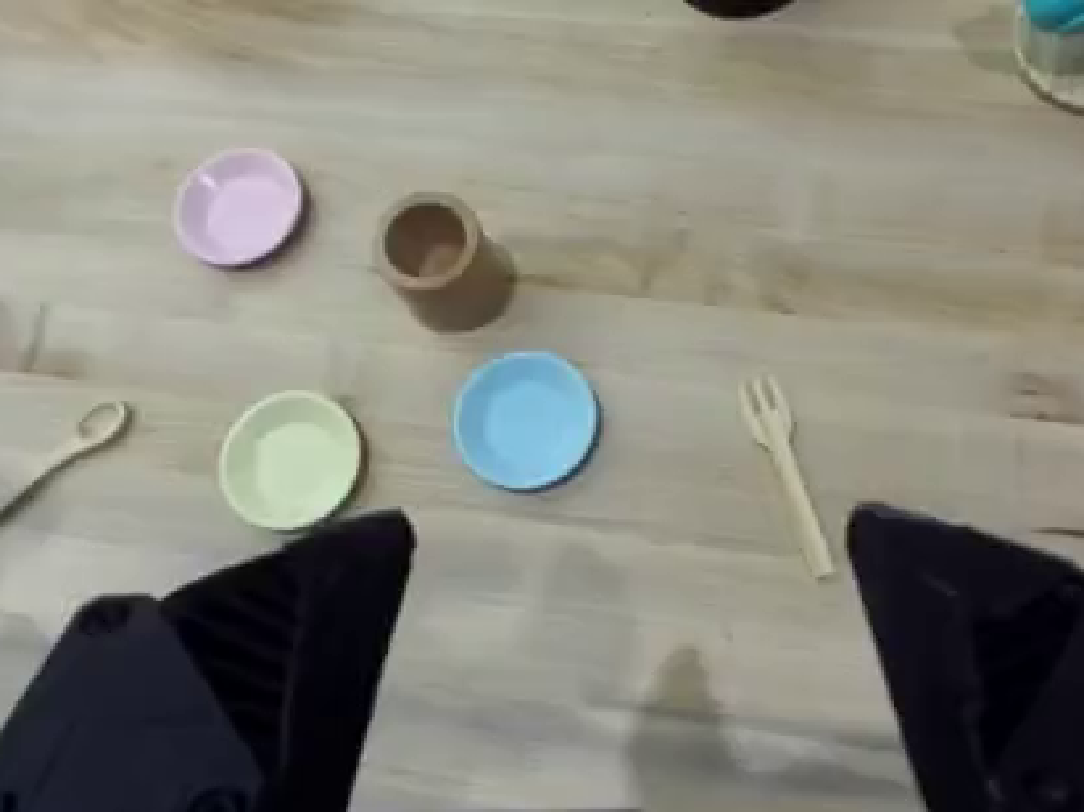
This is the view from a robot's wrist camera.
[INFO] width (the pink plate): 78 millimetres.
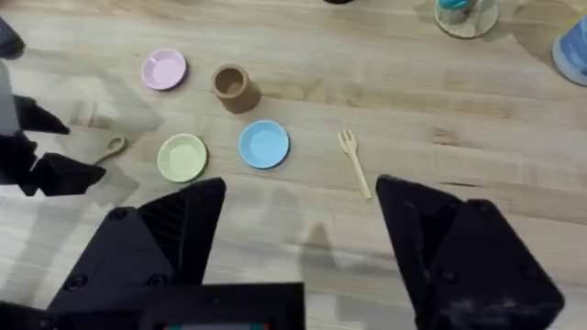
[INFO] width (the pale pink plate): 80 millimetres.
